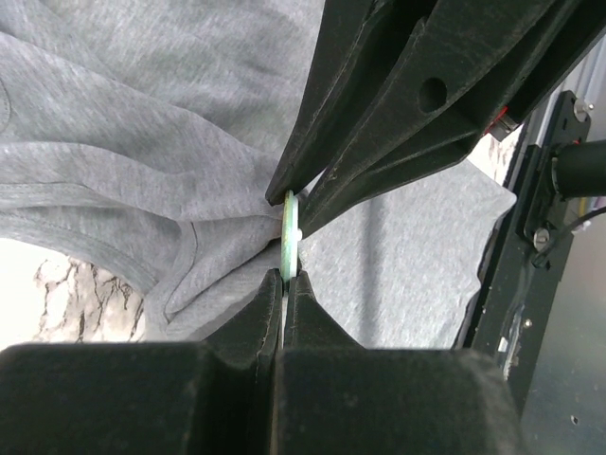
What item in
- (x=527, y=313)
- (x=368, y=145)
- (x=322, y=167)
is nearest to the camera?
(x=368, y=145)

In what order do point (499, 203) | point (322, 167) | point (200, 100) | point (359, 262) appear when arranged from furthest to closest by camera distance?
point (499, 203), point (359, 262), point (200, 100), point (322, 167)

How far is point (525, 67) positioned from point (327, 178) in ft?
0.22

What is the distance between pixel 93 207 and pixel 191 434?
0.20 m

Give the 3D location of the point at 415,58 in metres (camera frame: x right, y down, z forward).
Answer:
(0.028, -0.045, 0.095)

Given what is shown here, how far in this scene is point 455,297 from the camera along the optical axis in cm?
35.7

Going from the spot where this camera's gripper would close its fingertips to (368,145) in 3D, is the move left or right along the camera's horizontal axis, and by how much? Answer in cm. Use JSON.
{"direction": "right", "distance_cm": 2.6}

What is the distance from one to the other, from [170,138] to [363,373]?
0.615 ft

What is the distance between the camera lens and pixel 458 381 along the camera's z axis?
0.105 feet

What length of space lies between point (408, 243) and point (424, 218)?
30 mm

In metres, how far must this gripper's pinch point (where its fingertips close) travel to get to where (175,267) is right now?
0.09

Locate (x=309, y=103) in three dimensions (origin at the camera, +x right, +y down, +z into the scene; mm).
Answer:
(1, -44, 128)

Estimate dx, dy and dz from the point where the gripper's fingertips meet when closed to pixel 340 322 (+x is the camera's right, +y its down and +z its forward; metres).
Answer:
(0.034, 0.053, 0.143)

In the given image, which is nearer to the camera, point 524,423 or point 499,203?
point 499,203

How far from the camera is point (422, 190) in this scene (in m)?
0.33

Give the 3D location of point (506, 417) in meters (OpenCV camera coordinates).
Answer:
(0.017, 0.015, 0.030)

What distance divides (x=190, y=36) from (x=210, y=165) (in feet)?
0.29

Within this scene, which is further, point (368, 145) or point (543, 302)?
point (543, 302)

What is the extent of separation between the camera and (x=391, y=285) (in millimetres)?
318

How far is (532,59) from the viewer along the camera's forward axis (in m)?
0.10

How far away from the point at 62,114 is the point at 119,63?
0.160 feet

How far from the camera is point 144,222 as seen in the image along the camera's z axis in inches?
8.55

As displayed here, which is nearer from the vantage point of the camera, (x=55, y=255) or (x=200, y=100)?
(x=55, y=255)

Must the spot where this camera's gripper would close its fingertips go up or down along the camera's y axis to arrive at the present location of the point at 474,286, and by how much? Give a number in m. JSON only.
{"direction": "down", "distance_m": 0.036}

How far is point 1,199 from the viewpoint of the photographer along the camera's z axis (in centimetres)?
17.3

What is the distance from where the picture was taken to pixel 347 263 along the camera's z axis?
293 mm

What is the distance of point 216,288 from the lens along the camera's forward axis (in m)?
0.18
